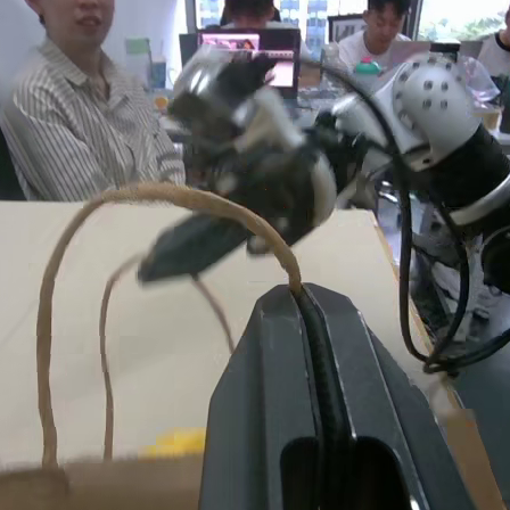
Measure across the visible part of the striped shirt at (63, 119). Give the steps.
Real span ≈ 31.9 cm
Edge pixels: (2, 130), (151, 104)
Apparent span = sqrt((151 - 2)^2 + (130 - 104)^2) = 151 px
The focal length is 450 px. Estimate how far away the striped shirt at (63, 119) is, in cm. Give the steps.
Distance = focal length * real span / apparent span = 450 * 31.9 / 151 = 95.1 cm
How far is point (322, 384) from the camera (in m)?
0.07
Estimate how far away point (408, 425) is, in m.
0.06
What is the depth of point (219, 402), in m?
0.07
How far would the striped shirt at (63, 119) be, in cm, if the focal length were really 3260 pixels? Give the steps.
Distance = focal length * real span / apparent span = 3260 * 31.9 / 151 = 688.7 cm
